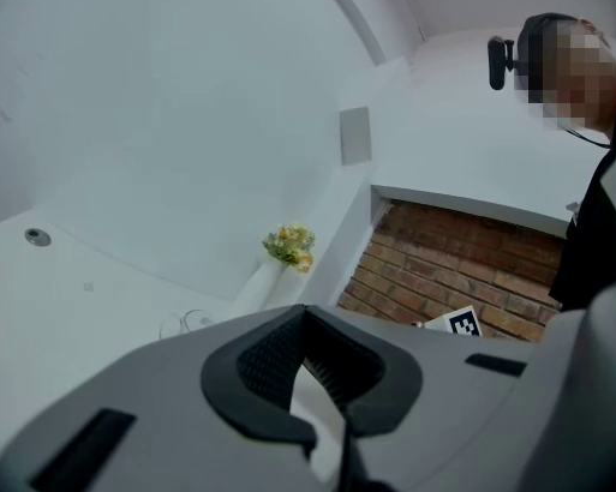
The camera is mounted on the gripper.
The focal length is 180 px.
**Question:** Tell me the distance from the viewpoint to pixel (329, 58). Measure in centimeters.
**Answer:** about 51.3 centimeters

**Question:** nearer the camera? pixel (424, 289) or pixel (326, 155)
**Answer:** pixel (424, 289)

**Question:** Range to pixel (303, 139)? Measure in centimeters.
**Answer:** about 58.7 centimeters

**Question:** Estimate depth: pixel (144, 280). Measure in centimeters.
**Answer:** about 38.8 centimeters

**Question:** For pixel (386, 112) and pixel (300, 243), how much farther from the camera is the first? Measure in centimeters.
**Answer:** about 8.8 centimeters

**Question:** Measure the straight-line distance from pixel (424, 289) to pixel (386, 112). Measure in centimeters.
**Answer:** about 71.8 centimeters

